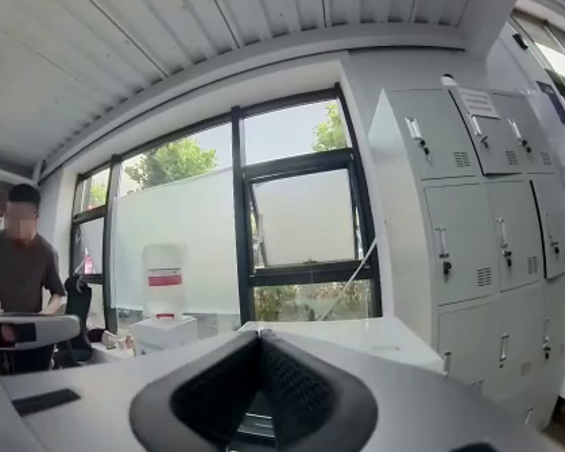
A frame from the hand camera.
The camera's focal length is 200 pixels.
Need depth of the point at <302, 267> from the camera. ~1.44m
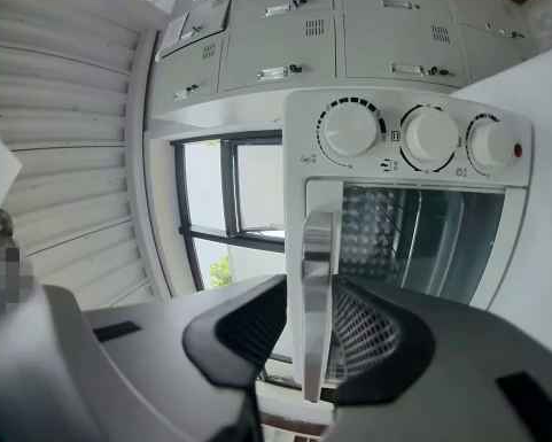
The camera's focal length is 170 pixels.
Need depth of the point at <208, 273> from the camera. ~2.10m
